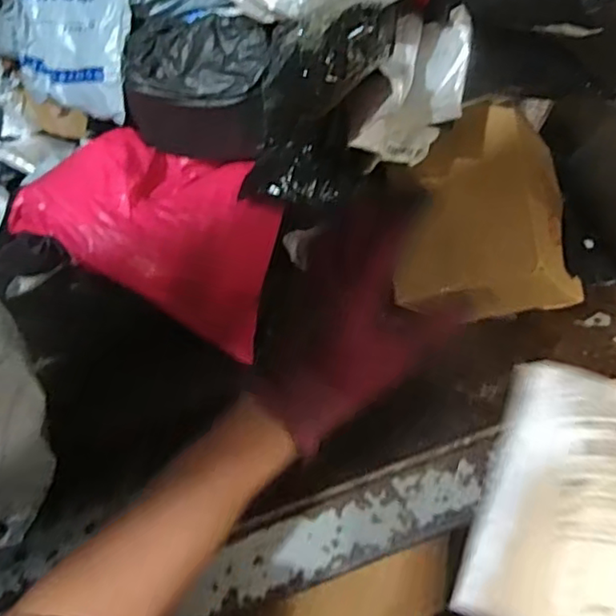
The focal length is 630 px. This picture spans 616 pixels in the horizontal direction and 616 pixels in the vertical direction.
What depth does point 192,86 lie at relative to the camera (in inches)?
21.63

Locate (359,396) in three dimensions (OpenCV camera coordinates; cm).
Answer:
(3.2, 4.8, 39.4)

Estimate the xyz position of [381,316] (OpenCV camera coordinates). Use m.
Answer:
(0.045, 0.001, 0.379)

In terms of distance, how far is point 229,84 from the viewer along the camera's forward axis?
0.55 meters

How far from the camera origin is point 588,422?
0.40m

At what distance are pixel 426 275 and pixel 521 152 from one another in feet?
0.55

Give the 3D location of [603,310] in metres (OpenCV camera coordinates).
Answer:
(0.335, -0.005, 0.705)

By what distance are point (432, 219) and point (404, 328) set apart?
12.45 inches

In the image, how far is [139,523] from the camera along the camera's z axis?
411mm

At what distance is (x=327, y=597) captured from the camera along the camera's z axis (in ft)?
4.30

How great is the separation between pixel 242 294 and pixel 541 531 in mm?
338

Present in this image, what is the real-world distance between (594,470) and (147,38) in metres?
0.49

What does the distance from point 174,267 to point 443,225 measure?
287 mm

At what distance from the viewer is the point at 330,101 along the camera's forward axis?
45.2 cm

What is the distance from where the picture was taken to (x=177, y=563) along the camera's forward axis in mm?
409

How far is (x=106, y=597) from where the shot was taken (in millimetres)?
404

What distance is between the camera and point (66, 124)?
0.79 metres
